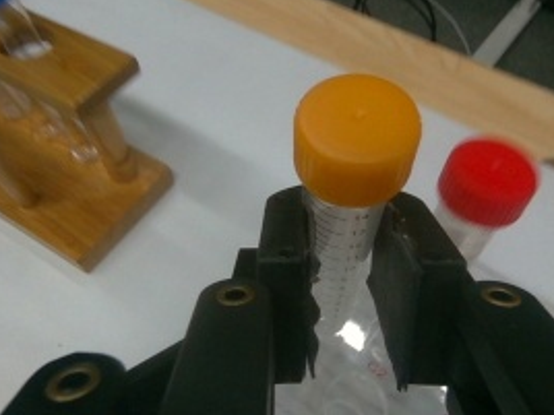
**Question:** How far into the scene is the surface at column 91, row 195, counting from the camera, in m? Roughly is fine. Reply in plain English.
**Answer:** Measured from the camera, the surface at column 91, row 195 is 0.23 meters away.

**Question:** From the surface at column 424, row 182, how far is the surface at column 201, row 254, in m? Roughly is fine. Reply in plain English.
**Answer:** In the real scene, the surface at column 424, row 182 and the surface at column 201, row 254 are separated by 0.13 meters, point to point.

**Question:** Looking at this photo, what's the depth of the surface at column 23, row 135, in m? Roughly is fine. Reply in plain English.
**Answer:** The depth of the surface at column 23, row 135 is 0.26 meters.

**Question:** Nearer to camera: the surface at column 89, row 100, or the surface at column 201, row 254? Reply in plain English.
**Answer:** Comparing how far the surface at column 89, row 100 and the surface at column 201, row 254 are from the camera, the nearer is the surface at column 89, row 100.

